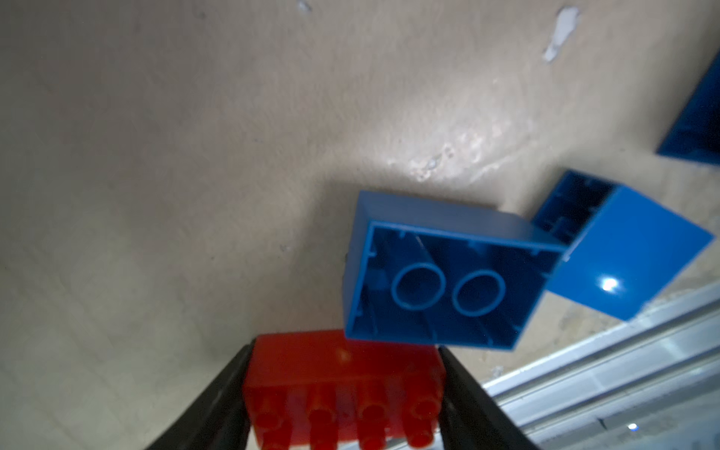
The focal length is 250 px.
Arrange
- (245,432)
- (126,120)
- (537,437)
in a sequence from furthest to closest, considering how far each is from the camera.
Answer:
(537,437) > (245,432) > (126,120)

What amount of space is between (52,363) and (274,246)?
9.5cm

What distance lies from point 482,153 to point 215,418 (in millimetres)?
97

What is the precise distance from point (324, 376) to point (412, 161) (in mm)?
65

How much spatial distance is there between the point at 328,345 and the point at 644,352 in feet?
0.44

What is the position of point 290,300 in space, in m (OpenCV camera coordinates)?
(-0.024, 0.024, 0.086)

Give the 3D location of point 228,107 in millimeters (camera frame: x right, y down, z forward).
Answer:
(-33, -28, 61)

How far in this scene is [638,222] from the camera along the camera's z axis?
68 millimetres

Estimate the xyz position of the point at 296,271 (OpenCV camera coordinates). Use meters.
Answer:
(-0.021, 0.014, 0.082)

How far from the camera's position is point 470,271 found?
6.5cm

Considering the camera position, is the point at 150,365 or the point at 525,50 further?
the point at 150,365

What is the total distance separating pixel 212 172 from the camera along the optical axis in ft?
0.22

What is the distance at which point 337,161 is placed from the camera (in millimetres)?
69

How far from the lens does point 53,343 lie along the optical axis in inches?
3.31

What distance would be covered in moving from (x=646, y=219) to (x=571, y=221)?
0.01 metres

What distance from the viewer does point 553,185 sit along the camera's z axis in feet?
0.26

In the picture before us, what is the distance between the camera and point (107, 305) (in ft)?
0.26

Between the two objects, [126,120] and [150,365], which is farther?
[150,365]

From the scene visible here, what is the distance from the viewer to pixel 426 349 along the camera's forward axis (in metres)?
0.08

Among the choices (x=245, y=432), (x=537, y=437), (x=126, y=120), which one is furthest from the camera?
(x=537, y=437)

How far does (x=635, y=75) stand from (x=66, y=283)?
0.568 ft

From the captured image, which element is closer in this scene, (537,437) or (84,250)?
(84,250)

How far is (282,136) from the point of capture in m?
0.07
